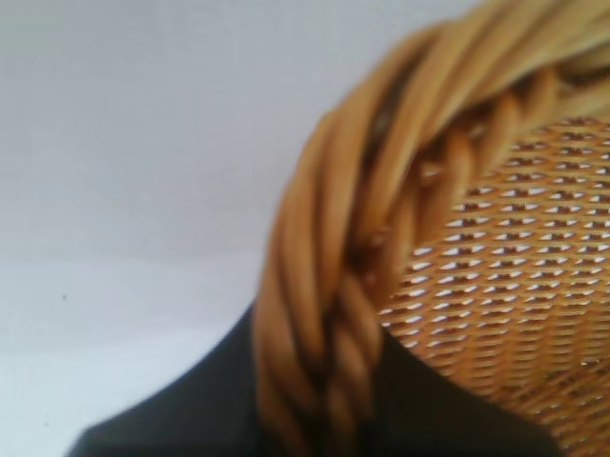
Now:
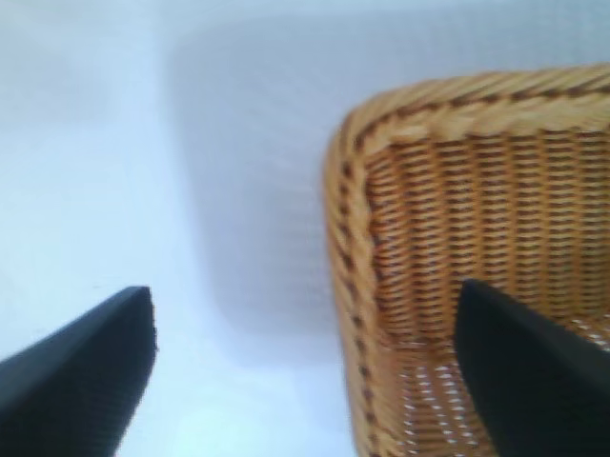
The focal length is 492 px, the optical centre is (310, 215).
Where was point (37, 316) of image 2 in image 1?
out of view
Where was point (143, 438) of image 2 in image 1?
out of view
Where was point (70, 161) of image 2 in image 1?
out of view
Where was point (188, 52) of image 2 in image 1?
out of view
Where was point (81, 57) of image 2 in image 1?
out of view
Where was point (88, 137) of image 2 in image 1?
out of view
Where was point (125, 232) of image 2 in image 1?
out of view
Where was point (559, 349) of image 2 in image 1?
on the gripper
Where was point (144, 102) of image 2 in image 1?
out of view
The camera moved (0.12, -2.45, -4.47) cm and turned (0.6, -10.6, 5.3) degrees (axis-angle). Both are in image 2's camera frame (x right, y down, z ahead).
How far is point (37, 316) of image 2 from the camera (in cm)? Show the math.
Same point in image 1: out of view, so can't triangulate
Depth by eye ~ 26.8 cm
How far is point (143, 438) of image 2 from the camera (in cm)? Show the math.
Same point in image 1: out of view, so can't triangulate
Depth by eye ~ 30.0 cm
